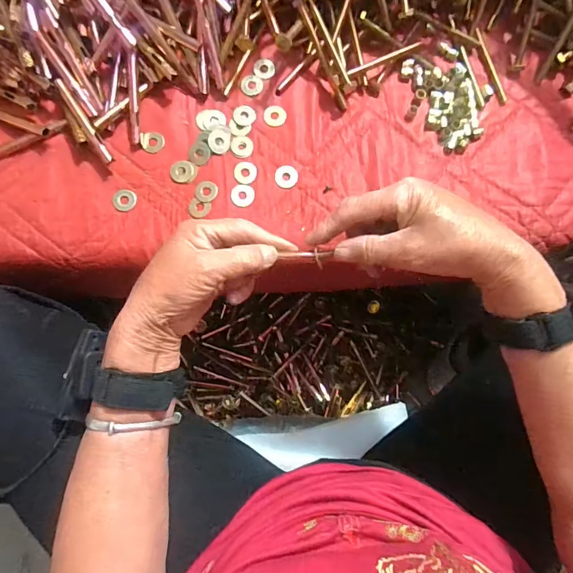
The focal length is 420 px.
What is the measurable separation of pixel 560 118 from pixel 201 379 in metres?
0.567

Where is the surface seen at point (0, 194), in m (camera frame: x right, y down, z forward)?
(-0.270, -0.087, 0.398)

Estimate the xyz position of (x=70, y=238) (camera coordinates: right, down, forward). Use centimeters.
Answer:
(-20.5, -4.6, 40.0)

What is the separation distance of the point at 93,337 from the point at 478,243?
0.291 metres

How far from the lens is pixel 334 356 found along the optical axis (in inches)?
25.27

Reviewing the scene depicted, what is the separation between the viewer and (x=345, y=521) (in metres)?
0.323

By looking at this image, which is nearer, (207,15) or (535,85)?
(207,15)

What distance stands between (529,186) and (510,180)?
0.019 m

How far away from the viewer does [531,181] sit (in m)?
0.409

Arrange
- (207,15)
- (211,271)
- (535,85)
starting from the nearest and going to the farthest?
(211,271) → (207,15) → (535,85)

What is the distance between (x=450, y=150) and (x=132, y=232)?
31.9 cm

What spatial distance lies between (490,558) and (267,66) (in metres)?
0.471

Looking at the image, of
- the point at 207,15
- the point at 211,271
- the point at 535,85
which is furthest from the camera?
the point at 535,85

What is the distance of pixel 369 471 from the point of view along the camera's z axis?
1.235 feet

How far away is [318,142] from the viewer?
416 mm

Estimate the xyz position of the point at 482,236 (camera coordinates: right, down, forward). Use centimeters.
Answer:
(13.0, -3.3, 28.0)

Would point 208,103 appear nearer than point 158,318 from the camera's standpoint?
No

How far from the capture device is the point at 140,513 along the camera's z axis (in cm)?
29.8

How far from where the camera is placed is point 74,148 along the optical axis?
40.3 centimetres

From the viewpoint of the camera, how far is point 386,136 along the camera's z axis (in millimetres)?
419

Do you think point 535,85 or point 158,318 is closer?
point 158,318

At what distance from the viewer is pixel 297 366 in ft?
2.077

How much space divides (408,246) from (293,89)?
0.748 ft
